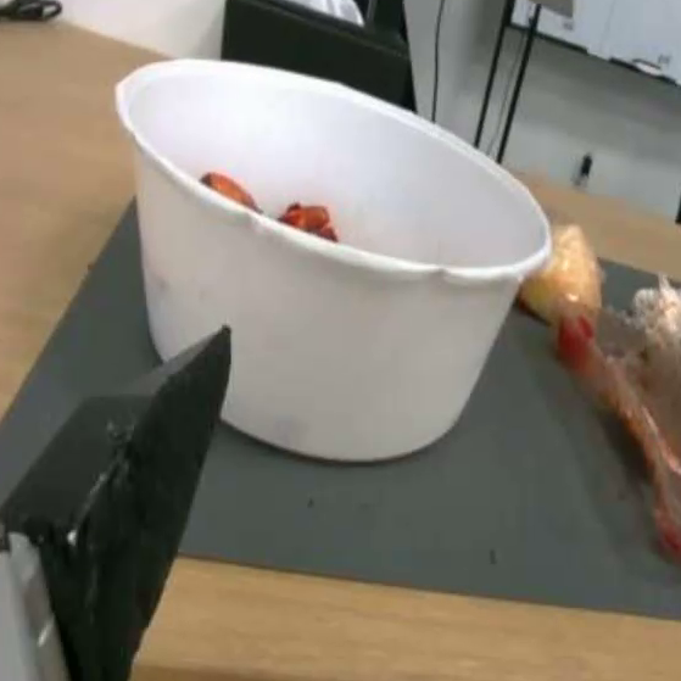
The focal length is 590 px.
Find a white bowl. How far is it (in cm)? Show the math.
Position in the image: (364, 335)
Endpoints: (136, 169), (485, 357)
Apparent span = √((485 - 136)² + (357 - 169)²) = 396 px
Actual span ≈ 17.7 cm
Distance = focal length × actual span / apparent span = 590 × 17.7 / 396 = 26.4 cm
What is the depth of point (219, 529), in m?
0.248
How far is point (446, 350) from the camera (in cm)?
27.9
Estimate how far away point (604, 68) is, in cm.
304.7
